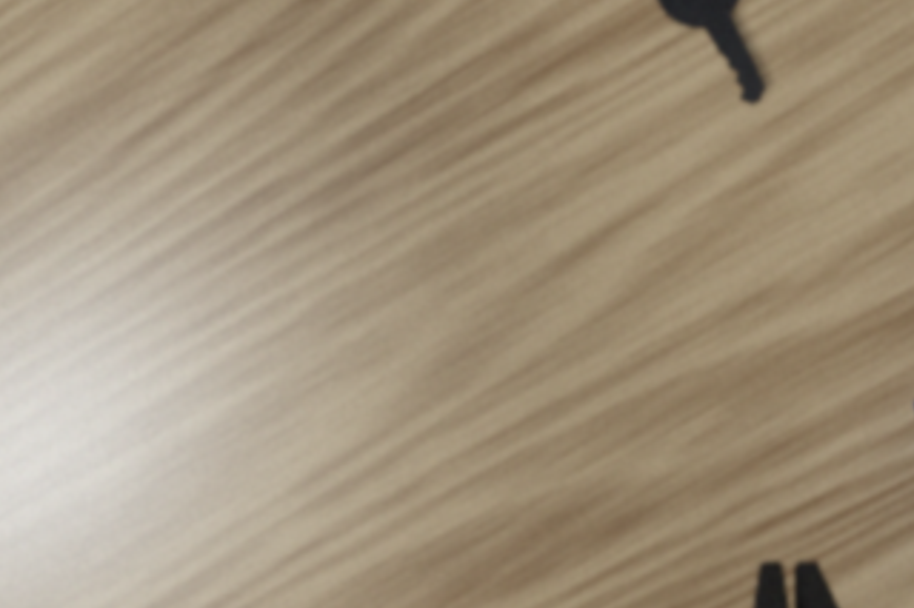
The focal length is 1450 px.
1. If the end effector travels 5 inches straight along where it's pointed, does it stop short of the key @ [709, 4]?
Yes
